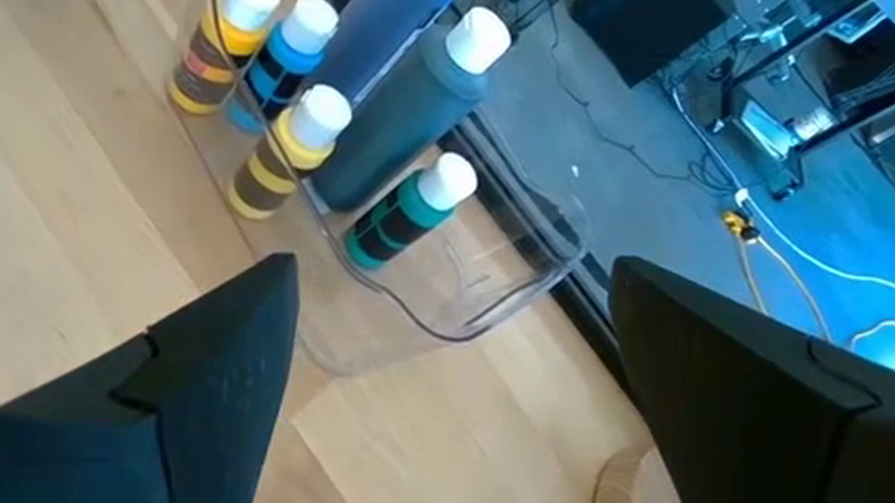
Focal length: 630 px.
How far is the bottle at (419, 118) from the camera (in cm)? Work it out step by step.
Real size ≈ 4.3 cm
Edge pixels: (385, 83), (439, 138)
Size in pixels = √((439 − 385)² + (138 − 83)²) = 77 px
Distance = focal length × real size ÷ size in pixels = 630 × 4.3 ÷ 77 = 35.2 cm
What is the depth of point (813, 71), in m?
3.990
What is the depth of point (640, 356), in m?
0.095
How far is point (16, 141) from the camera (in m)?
0.324
